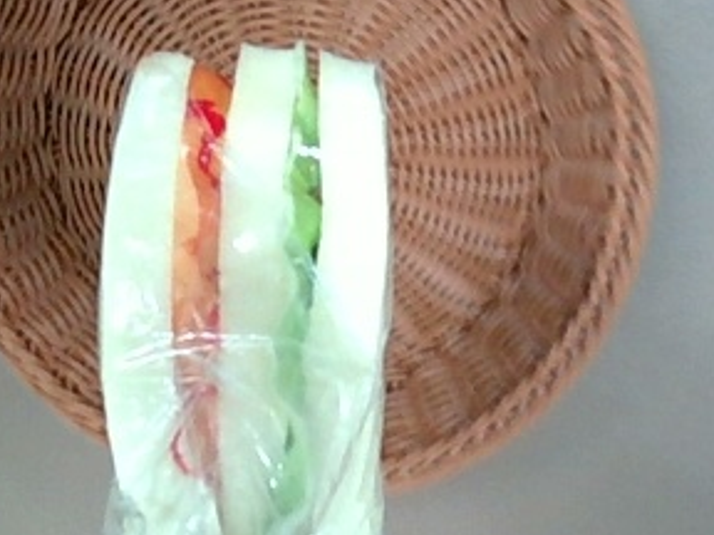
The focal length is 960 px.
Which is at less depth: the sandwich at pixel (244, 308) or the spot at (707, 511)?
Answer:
sandwich at pixel (244, 308)
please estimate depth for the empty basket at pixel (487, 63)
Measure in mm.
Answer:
397
